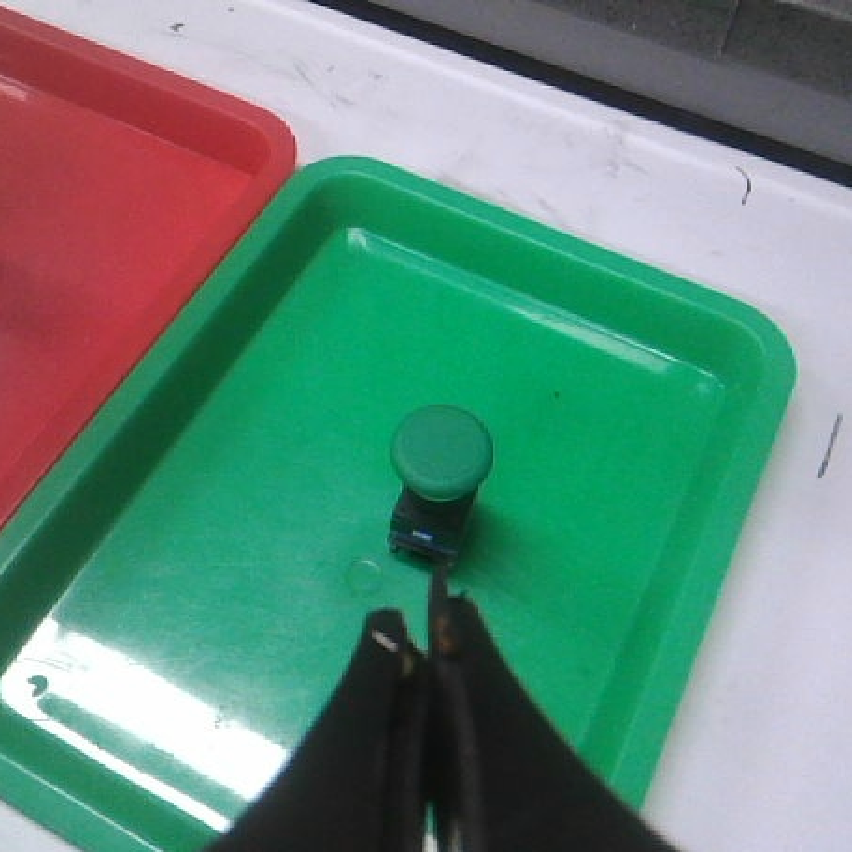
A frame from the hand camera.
Operator: Locate the green button in 3D relative to the camera. Output x, y, z in centimeters, where the axes are x forward, y left, z up.
Robot: (33.4, -1.2, -0.6)
